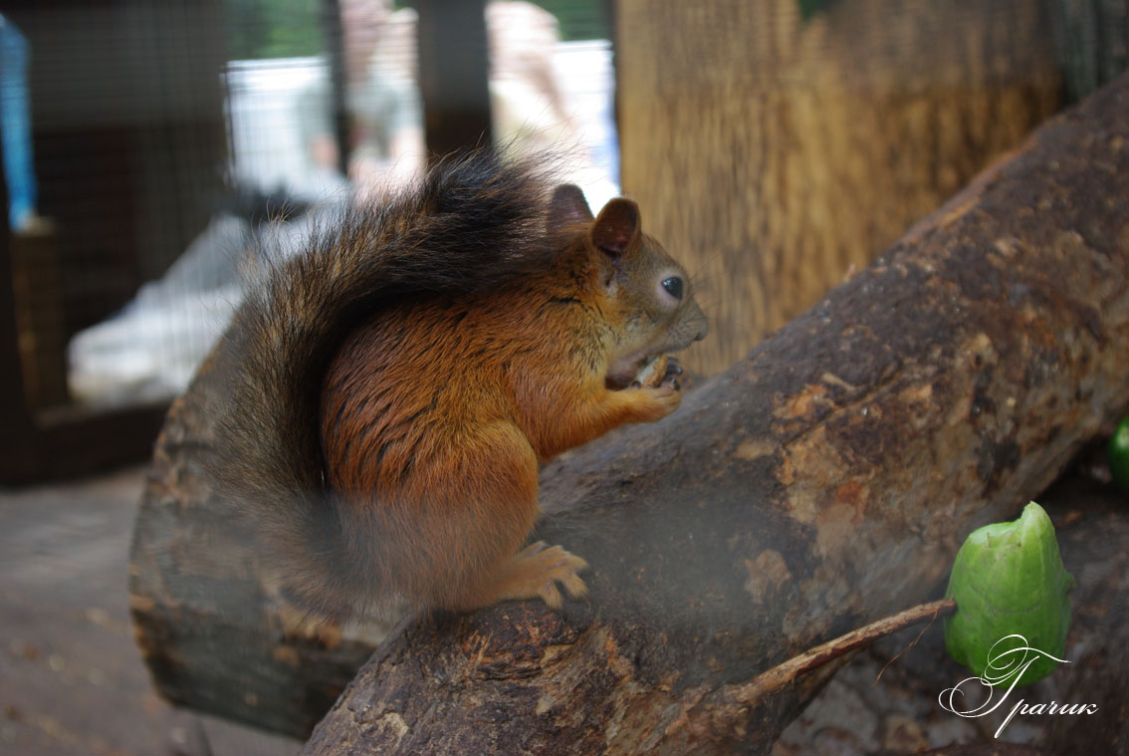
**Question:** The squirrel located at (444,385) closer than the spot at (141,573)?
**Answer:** yes

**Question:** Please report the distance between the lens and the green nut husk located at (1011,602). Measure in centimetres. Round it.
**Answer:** 49

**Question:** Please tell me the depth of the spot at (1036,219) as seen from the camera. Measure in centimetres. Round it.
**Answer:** 66

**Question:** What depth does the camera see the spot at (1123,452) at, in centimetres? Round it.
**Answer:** 64

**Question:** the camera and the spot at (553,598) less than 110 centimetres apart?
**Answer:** yes

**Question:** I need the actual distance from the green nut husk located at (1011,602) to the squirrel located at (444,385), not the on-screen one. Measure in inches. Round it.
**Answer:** 9

